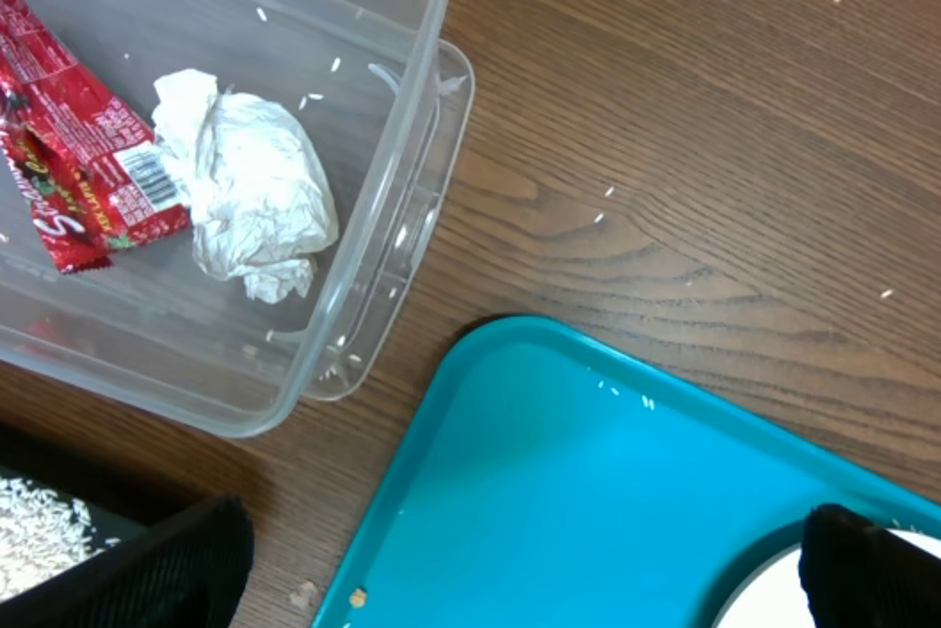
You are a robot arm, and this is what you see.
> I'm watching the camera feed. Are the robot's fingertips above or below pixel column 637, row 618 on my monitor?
above
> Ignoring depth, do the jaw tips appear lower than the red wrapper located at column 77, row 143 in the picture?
yes
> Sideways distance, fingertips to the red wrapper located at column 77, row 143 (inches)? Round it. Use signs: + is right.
-7
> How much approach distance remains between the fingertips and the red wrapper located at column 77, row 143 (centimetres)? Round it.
18
